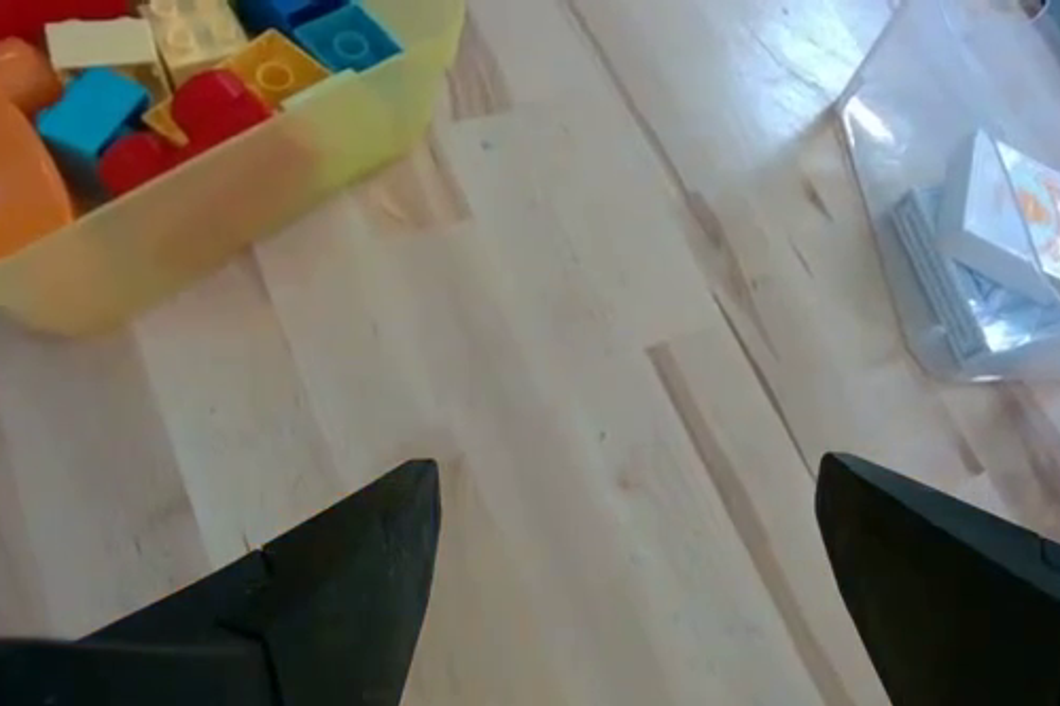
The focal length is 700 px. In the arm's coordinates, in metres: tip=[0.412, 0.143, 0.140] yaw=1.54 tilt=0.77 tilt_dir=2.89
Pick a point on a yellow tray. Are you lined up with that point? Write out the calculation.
Yellow tray: at (166, 234)
Where the gripper would land, going straight down: (525, 588)
Offset right in the image ≈ -0.121 m
Offset up in the image ≈ 0.096 m
Image right, in the arm's axes = (cos(yaw), sin(yaw)) = (cos(1.54), sin(1.54)) = (0.031, 1.000)
Image up, in the arm's axes = (-sin(yaw), cos(yaw)) = (-1.000, 0.031)
Move = offset right * image right + offset up * image up = -0.121 * (0.031, 1.000) + 0.096 * (-1.000, 0.031) = (-0.100, -0.118) m
Goal = tip + move = (0.412, 0.143) + (-0.100, -0.118) = (0.312, 0.025) m
Length of the move = sqrt((-0.100)^2 + (-0.118)^2) = 0.155 m
Lined up (within 0.02 m)? 0.155 >= 0.02, so no
